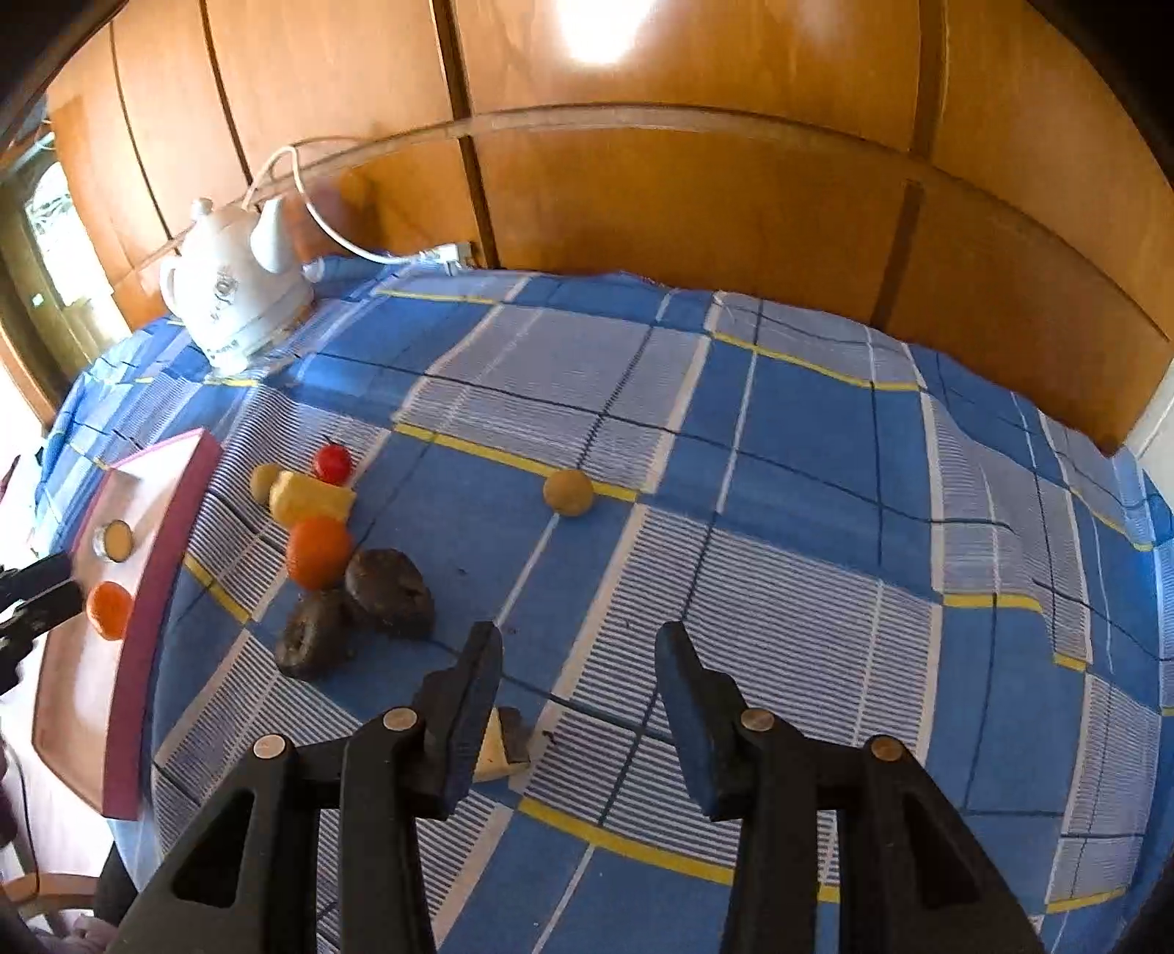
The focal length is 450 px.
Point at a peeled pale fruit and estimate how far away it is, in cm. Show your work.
Pixel: (569, 492)
Edges: (543, 492), (593, 492)
Size in the image = 593 - 543 = 50 px
Real size ~ 2.5 cm
Depth = focal length * real size / size in the image = 450 * 2.5 / 50 = 22.5 cm
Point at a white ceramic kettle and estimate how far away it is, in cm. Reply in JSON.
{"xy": [234, 282], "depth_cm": 30.0}
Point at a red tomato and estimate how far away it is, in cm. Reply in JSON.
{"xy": [332, 461], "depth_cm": 24.3}
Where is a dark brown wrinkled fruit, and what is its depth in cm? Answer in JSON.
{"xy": [389, 594], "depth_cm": 17.5}
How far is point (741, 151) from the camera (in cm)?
24.8
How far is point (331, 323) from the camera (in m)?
0.386
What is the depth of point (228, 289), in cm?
30.0
